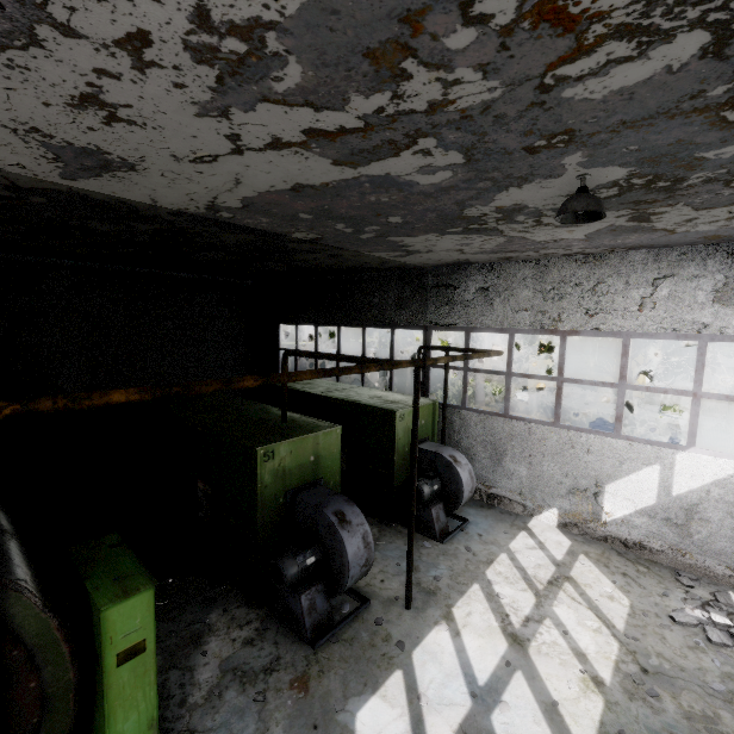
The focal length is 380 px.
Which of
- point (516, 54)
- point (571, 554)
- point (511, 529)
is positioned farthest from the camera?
point (511, 529)

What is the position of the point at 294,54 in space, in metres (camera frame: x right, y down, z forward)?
(-0.47, -2.05, 2.47)

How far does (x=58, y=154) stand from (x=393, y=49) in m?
3.93

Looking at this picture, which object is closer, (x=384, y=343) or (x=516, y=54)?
(x=516, y=54)

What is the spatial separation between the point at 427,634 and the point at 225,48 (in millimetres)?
7916

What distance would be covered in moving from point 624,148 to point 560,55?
1776 millimetres

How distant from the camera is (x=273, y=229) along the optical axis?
732 cm

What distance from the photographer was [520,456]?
1051 centimetres

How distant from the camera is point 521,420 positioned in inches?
412

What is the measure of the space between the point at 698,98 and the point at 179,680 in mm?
8727

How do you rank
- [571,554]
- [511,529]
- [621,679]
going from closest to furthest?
[621,679] → [571,554] → [511,529]

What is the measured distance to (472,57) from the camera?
247cm

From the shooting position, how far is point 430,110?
122 inches

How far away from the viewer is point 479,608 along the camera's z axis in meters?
7.09

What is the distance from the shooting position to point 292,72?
104 inches

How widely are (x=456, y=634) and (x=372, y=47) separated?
7833mm

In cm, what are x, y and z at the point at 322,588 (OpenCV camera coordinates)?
(-76, 377, 655)

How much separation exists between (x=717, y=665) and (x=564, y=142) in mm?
8029

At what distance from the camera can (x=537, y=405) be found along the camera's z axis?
2561 cm

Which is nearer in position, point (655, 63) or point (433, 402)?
point (655, 63)

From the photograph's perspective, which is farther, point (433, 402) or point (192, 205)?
point (433, 402)

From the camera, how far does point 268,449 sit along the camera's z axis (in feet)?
21.9

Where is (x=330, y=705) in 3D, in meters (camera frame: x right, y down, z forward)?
(-0.49, 4.58, 5.22)
